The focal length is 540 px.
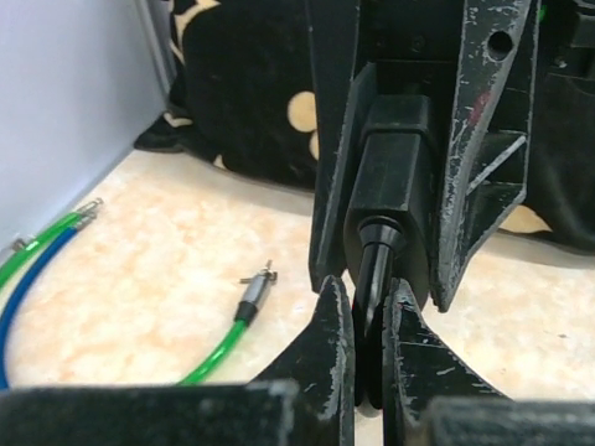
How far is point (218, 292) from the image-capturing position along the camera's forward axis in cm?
60.3

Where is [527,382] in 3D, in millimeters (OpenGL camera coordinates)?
(214, -149, -473)

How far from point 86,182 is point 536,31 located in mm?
735

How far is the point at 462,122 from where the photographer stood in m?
0.155

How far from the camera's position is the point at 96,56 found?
79.1cm

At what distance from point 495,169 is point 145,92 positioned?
81.3 centimetres

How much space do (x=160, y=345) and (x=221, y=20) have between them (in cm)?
36.6

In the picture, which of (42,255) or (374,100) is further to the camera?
(42,255)

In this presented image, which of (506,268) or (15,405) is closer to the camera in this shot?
(15,405)

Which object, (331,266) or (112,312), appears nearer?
(331,266)

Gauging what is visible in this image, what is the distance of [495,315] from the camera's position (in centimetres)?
53.4

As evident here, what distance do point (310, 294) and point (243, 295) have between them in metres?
0.073

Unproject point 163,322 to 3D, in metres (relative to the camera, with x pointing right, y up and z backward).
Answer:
(-0.137, -0.104, -0.581)

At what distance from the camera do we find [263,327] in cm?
55.9

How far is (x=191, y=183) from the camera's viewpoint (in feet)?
2.504

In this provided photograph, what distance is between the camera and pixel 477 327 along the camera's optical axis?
0.525 metres

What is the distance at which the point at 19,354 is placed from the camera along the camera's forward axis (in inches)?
22.44

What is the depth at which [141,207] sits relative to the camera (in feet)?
2.411

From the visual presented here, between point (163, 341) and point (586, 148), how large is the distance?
0.475 meters

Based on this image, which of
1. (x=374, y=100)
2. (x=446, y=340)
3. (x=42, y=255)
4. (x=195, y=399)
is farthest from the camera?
(x=42, y=255)

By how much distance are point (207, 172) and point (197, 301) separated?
0.241 metres

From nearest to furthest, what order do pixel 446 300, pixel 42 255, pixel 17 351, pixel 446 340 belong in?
pixel 446 300, pixel 446 340, pixel 17 351, pixel 42 255

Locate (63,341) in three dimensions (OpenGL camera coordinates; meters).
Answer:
(-0.233, -0.120, -0.578)
